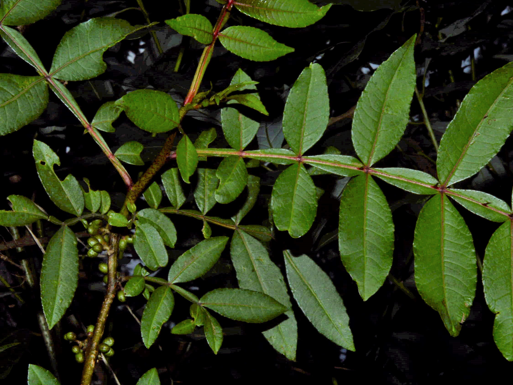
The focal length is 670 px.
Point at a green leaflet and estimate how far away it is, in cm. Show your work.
Pixel: (445, 262)
Endpoints: (436, 196), (455, 335)
Size in the image = sqrt((455 - 436)^2 + (335 - 196)^2) = 140 px
Physical size ≈ 4.8 cm
Distance from the camera = focal length * physical size / size in the image = 670 * 4.8 / 140 = 23.0 cm
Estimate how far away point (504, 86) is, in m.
0.230
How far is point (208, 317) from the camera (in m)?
0.254
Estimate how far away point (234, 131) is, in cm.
25.4
